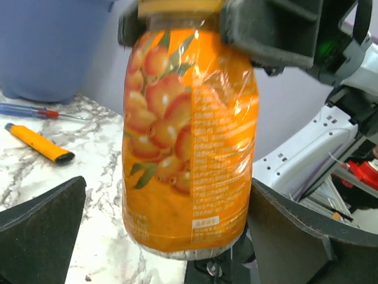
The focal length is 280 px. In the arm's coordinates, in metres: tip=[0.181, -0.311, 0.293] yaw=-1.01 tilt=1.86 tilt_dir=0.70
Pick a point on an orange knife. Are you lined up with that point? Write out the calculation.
Orange knife: pixel (39, 142)
Going straight down, the gripper lands at: (163, 184)
Gap right in the picture ~ -0.154 m
Gap up in the picture ~ 0.317 m
Picture right, in the arm's axes = (cos(yaw), sin(yaw)) = (cos(-1.01), sin(-1.01)) = (0.532, -0.847)
Picture up, in the arm's axes = (-sin(yaw), cos(yaw)) = (0.847, 0.532)
Move = gap right * picture right + gap up * picture up = -0.154 * (0.532, -0.847) + 0.317 * (0.847, 0.532) = (0.187, 0.299) m
New position = tip + move = (0.181, -0.311) + (0.187, 0.299) = (0.368, -0.012) m
Length of the move = sqrt(0.187**2 + 0.299**2) = 0.353 m
Lined up (within 0.02 m)? 0.353 >= 0.02, so no
